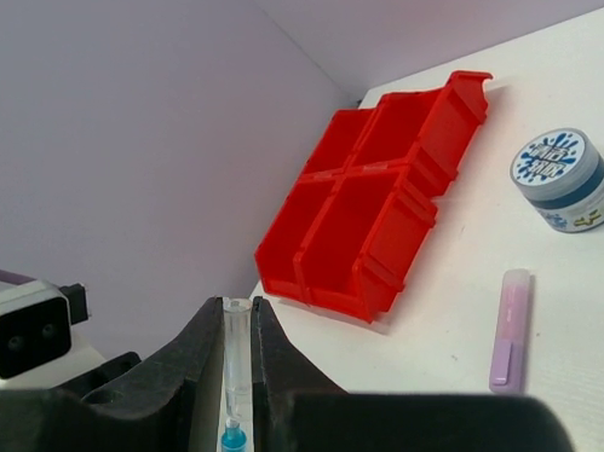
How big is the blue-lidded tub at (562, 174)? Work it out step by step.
True span ≈ 9.2 cm
Edge pixels: (535, 137), (598, 225)
Span in the image = √((598 − 535)² + (225 − 137)²) = 108 px
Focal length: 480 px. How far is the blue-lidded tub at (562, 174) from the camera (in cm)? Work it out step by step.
Distance from the camera = focal length × true span / span in the image = 480 × 9.2 / 108 = 40.9 cm
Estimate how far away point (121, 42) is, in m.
0.750
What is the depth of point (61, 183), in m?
0.717
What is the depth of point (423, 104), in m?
0.658
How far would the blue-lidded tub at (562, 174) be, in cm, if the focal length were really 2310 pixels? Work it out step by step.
Distance from the camera = focal length × true span / span in the image = 2310 × 9.2 / 108 = 196.8 cm
